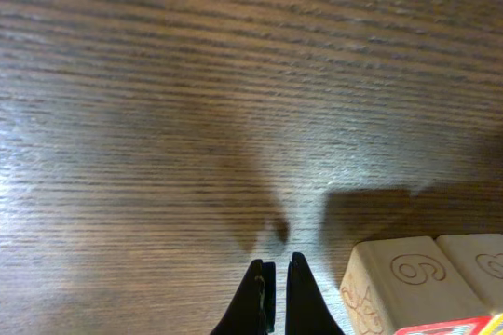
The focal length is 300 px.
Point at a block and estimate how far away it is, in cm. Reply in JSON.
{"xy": [409, 296], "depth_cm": 8.3}
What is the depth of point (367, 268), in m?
0.09
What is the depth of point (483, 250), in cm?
10.2
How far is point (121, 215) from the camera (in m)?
0.08
